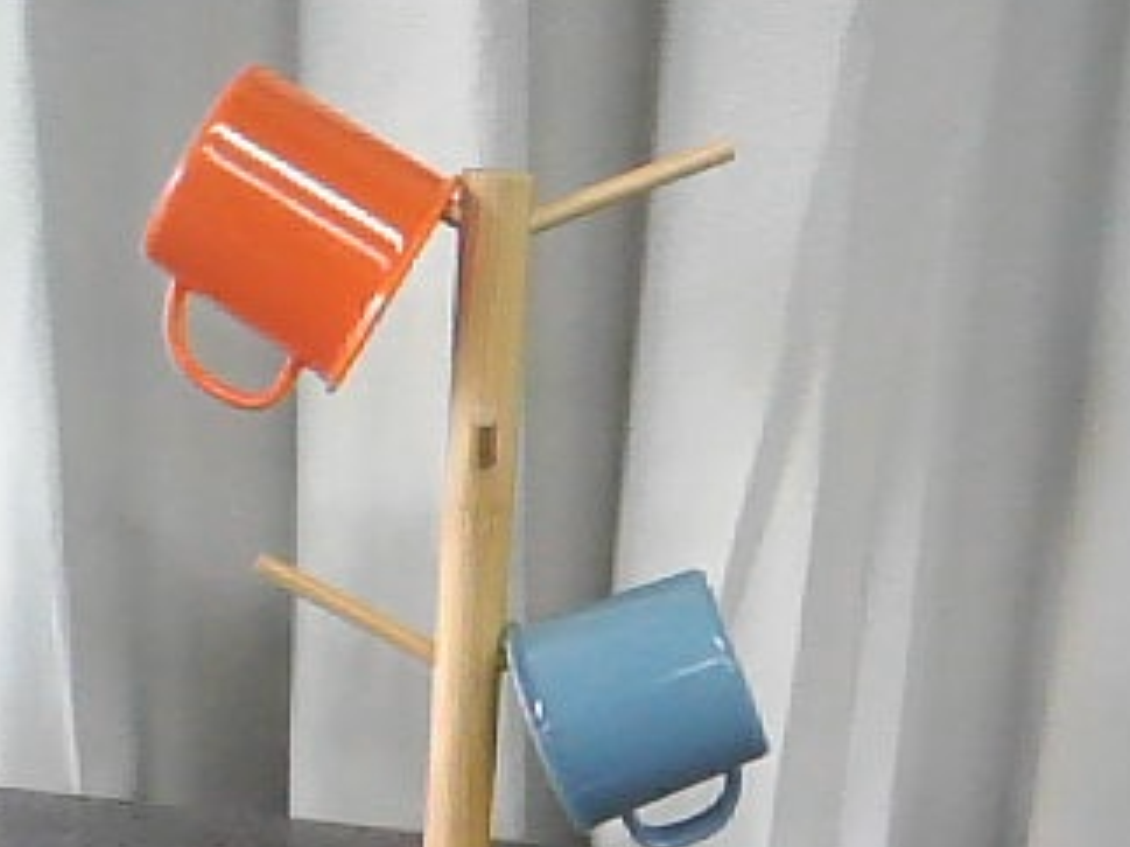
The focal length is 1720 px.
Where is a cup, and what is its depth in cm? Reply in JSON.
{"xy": [631, 687], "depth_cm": 52.9}
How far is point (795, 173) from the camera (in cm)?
61.7
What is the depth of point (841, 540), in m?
0.68
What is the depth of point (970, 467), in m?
0.68
